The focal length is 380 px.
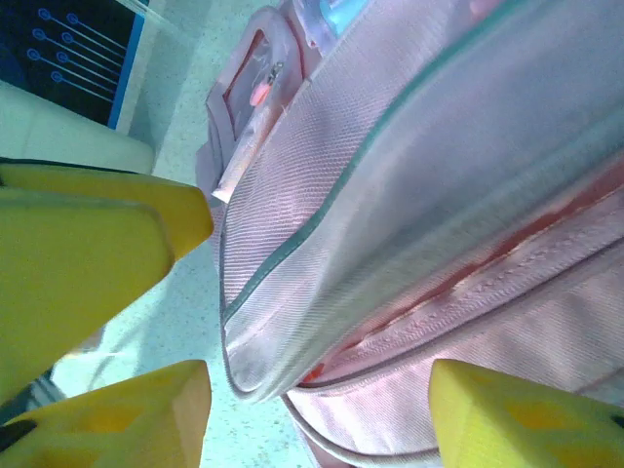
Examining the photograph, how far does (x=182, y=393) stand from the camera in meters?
0.076

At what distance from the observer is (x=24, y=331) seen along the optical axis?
0.196ft

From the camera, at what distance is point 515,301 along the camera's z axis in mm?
129

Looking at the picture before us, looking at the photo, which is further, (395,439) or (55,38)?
(55,38)

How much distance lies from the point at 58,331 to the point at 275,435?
0.939 feet

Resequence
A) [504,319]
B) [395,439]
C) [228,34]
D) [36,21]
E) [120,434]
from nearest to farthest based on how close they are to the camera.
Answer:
1. [120,434]
2. [504,319]
3. [395,439]
4. [228,34]
5. [36,21]

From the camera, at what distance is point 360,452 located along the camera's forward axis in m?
0.166

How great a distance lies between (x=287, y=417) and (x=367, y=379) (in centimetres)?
17.7

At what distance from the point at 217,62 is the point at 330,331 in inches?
17.83

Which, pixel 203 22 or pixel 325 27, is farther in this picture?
pixel 203 22

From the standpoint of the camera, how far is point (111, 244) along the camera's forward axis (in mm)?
70

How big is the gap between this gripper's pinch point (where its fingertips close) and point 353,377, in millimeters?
74

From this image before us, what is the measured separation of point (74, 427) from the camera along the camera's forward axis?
0.210 feet

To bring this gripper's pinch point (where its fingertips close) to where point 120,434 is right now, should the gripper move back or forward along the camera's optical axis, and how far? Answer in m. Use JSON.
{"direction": "back", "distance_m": 0.032}

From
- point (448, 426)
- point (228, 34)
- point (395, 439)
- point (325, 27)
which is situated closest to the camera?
point (448, 426)

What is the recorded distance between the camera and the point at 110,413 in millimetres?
70

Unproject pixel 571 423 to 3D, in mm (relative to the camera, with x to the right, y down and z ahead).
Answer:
(42, 30, 62)

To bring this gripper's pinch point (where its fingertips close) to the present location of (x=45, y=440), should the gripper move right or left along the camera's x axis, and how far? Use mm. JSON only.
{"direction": "left", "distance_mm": 43}

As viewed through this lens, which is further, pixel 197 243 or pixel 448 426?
pixel 197 243

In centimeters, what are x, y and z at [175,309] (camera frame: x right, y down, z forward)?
(-16.0, 8.3, 43.9)

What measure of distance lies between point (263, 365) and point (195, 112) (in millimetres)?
426

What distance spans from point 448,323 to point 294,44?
23.1cm

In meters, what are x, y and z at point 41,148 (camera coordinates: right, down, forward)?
(-0.324, -0.106, 0.450)

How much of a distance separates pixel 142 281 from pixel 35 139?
487 mm

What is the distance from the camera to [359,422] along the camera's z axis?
0.167 m

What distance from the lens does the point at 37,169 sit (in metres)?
0.112

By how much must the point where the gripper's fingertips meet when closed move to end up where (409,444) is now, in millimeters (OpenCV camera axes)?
(36, 46, 55)
